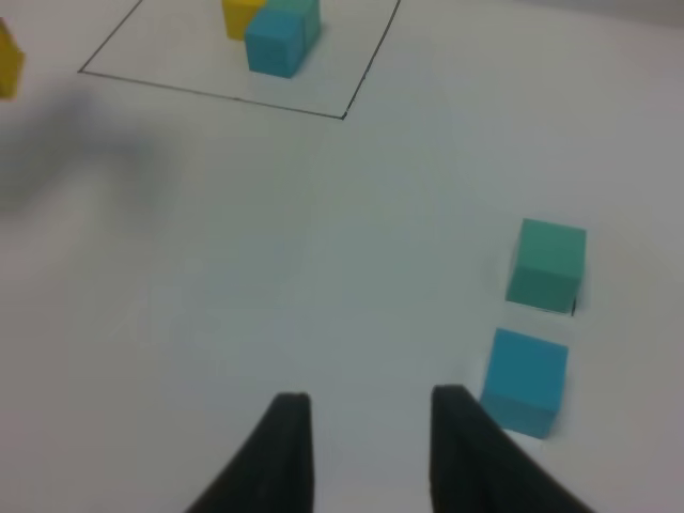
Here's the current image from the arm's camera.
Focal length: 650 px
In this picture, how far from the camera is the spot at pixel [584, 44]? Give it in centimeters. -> 58.7
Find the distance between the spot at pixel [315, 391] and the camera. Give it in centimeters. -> 37.0
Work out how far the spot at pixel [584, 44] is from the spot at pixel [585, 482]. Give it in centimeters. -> 40.4
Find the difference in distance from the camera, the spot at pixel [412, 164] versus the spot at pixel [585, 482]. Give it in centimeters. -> 15.1
